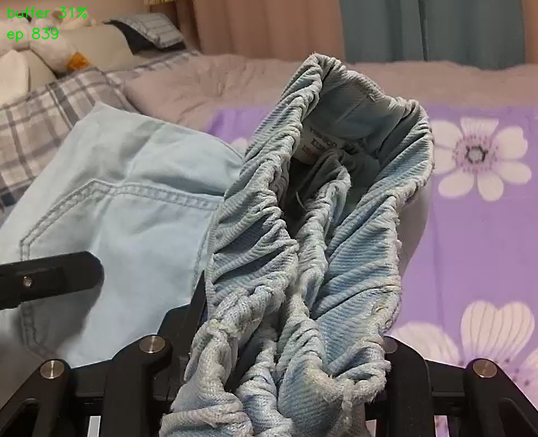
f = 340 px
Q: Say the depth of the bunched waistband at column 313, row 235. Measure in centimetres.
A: Depth: 9.4cm.
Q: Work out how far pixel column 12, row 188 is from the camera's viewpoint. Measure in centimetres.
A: About 61.7cm.
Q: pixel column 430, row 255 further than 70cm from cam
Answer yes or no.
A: no
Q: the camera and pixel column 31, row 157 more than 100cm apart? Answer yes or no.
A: no
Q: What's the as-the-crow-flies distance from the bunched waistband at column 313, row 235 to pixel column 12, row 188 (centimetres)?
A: Around 79.4cm.
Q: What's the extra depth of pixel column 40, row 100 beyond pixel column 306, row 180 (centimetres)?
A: Close to 62.4cm.
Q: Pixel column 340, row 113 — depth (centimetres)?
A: Somewhere near 10.4cm.
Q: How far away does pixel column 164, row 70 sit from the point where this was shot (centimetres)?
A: Estimated at 102.8cm.
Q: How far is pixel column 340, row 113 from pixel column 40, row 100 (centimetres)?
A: I get 94.6cm.
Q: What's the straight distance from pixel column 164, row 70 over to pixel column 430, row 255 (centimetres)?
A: Best guess: 100.8cm.
